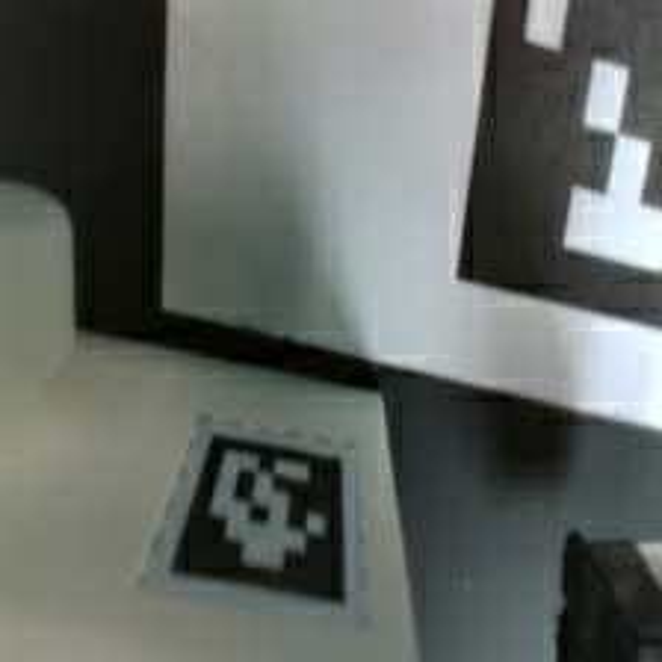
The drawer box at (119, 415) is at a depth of 0.072 meters.
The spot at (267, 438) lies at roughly 0.074 meters from the camera.
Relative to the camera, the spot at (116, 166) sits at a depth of 0.084 meters.
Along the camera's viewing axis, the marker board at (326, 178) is 0.084 meters out.
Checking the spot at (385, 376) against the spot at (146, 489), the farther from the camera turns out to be the spot at (385, 376).
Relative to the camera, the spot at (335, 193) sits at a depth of 0.084 meters.
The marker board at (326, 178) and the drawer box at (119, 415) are 0.041 meters apart.
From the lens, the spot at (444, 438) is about 0.093 meters away.
